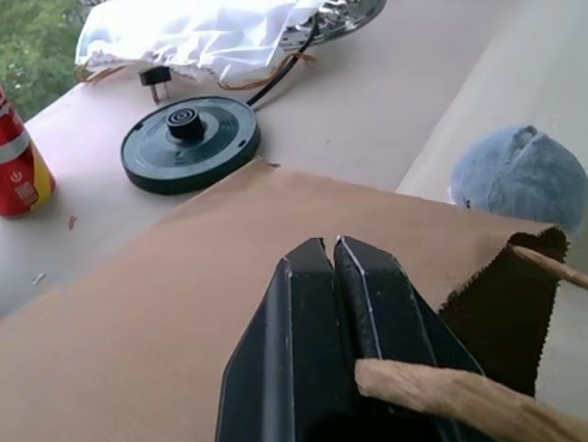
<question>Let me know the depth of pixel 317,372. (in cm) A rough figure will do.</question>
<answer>The camera is 6 cm from pixel 317,372.</answer>
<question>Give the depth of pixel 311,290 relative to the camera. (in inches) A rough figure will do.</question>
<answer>The depth is 3 in.</answer>
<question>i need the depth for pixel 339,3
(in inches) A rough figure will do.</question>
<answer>That's 25 in.</answer>
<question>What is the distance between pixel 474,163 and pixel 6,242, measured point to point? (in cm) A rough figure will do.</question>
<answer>Close to 35 cm.</answer>
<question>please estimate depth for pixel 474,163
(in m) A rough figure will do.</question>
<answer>Estimated at 0.33 m.</answer>
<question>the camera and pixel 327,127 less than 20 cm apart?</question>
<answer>no</answer>
